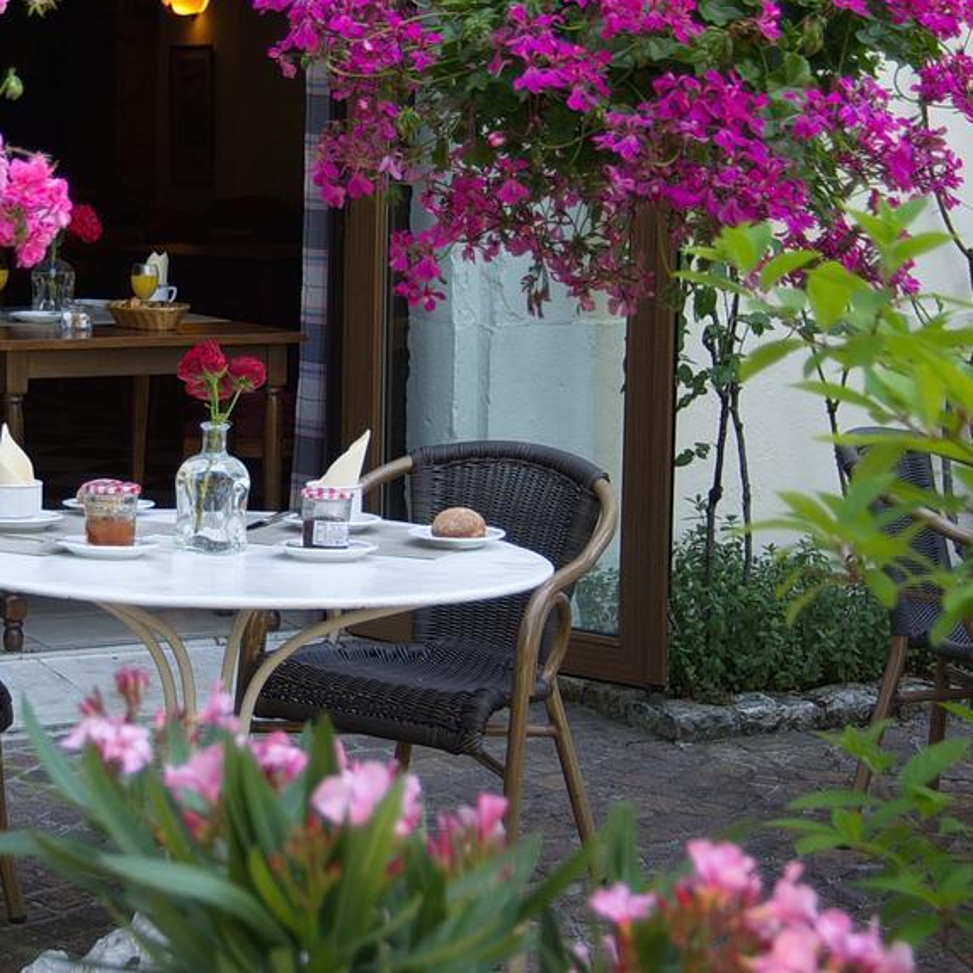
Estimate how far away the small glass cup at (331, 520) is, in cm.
353.1
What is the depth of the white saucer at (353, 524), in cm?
382.2
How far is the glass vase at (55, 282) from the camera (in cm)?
673.4
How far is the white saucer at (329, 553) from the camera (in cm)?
343.4
